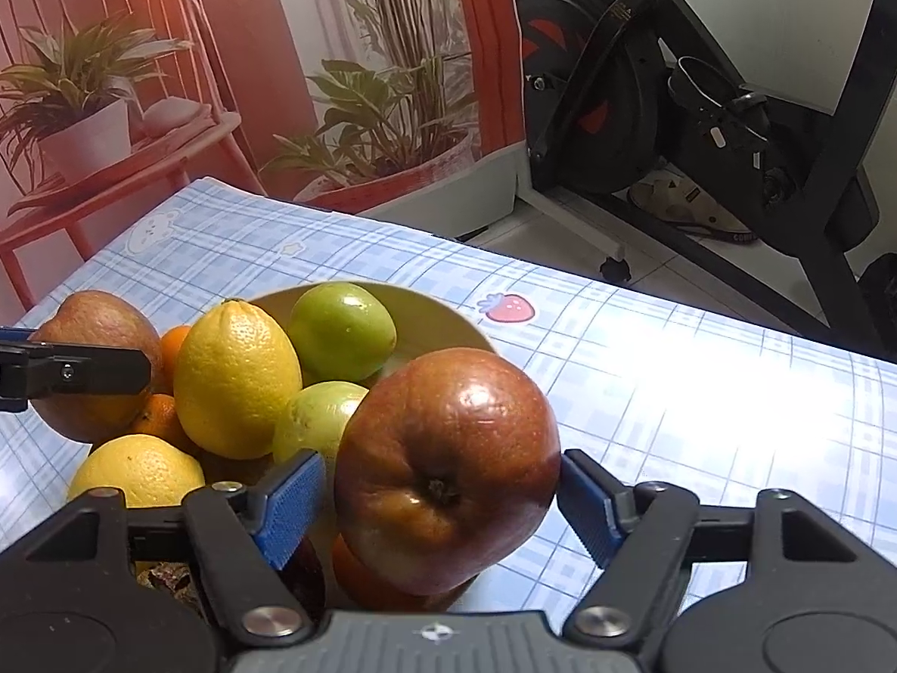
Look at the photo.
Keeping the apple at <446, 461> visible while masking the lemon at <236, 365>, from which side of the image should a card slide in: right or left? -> left
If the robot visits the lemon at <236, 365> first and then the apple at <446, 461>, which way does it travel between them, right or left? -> right
